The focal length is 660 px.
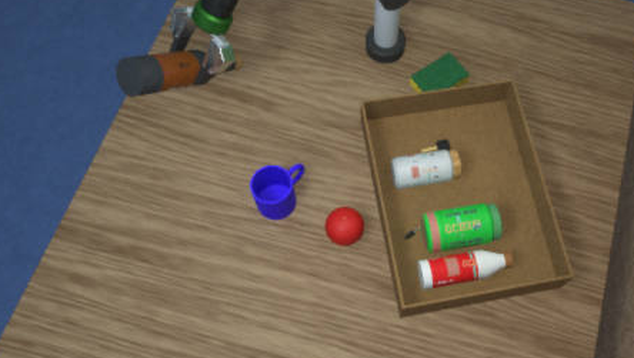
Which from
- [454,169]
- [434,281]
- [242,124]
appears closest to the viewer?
[434,281]

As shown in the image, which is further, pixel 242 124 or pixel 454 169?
pixel 242 124

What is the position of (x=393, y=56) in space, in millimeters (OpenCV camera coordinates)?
(156, -249, 1330)

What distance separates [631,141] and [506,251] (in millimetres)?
561

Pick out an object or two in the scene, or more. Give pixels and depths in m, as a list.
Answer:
- mug [273, 188]: 1.253 m
- bottle [461, 267]: 1.119 m
- jar [426, 169]: 1.190 m

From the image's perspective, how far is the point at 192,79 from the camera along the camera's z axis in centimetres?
111.7

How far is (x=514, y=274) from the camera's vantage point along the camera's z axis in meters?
1.16

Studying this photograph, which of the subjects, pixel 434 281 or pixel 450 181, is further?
pixel 450 181

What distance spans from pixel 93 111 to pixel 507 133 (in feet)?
4.84

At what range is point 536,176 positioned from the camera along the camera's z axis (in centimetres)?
117.9

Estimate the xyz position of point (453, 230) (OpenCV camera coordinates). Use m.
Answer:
(0.237, 0.090, 1.126)

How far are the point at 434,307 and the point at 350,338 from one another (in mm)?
155

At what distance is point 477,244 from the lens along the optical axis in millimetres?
1149

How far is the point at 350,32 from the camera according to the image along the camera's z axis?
139.1 cm

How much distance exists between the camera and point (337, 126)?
130.3cm

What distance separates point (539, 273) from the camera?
115.7 cm

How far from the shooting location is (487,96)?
4.195 ft

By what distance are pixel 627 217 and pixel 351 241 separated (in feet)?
2.07
